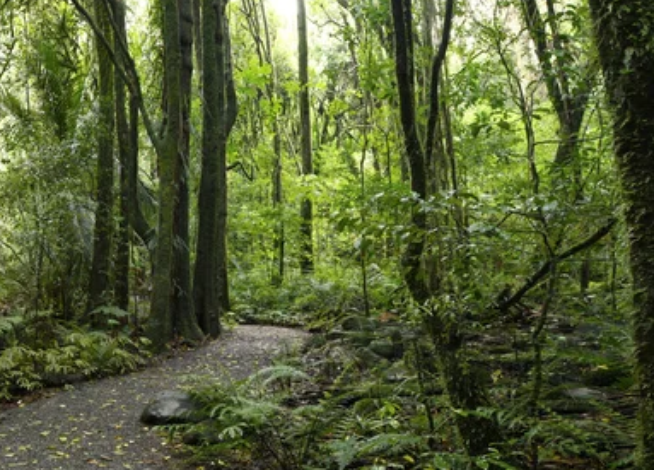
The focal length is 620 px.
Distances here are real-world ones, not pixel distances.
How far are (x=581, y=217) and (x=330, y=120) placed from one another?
2008 centimetres

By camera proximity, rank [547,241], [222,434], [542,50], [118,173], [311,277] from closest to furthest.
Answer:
[547,241]
[222,434]
[542,50]
[118,173]
[311,277]

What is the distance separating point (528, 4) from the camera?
26.7 feet

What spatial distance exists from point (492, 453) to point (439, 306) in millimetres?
717

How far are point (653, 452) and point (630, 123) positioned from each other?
0.95 metres

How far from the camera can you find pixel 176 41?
28.6ft

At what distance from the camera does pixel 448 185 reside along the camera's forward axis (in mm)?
7533

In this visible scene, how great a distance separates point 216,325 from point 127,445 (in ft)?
16.2

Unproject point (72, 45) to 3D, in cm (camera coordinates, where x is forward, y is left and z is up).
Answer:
(1059, 450, 335)

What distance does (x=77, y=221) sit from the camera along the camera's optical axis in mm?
9377

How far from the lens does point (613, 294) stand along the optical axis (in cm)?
347

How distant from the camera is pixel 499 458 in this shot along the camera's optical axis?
3126 mm

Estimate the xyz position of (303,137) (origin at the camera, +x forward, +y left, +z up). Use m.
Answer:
(15.92, 0.63, 2.52)

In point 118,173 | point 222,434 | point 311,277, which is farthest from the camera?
point 311,277

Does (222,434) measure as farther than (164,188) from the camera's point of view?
No

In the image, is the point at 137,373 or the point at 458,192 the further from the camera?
the point at 137,373

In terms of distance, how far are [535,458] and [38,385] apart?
5.68m

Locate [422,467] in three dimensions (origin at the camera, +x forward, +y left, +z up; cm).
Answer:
(341, -50, -123)

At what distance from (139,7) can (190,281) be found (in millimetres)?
10081

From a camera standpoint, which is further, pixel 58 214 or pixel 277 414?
pixel 58 214

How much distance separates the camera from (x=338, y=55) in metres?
20.5

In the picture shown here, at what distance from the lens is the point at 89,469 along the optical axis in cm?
453

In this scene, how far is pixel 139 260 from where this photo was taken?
11.0 m
